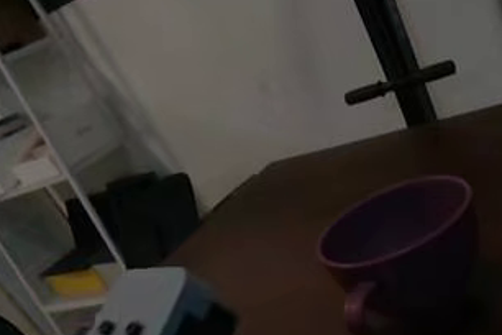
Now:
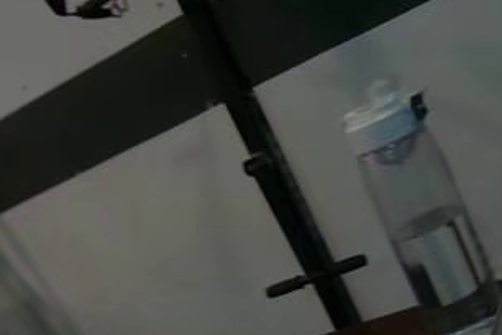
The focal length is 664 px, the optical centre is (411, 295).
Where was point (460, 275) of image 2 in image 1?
out of view
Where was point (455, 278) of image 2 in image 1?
out of view
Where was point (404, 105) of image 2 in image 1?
out of view
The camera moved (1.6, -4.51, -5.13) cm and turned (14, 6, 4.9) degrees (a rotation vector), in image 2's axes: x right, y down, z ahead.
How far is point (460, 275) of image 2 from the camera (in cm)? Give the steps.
Match in image 1: out of view, so can't triangulate
Depth ≈ 54.4 cm
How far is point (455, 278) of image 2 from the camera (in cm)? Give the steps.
Match in image 1: out of view, so can't triangulate
Depth ≈ 54.3 cm
